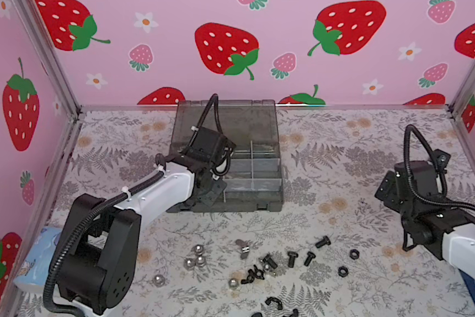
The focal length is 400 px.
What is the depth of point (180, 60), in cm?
115.0
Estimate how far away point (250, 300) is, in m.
0.868
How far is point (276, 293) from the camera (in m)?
0.879
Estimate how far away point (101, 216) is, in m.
0.544
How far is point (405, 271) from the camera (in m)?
0.911
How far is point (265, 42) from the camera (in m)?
1.100
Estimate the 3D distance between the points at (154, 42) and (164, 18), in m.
0.079
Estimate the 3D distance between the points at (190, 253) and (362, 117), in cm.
65.4
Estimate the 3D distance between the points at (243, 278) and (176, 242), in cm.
18.1
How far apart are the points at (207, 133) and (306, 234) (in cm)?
37.6
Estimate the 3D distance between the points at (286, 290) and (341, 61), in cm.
64.4
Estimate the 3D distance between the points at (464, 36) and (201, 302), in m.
0.969
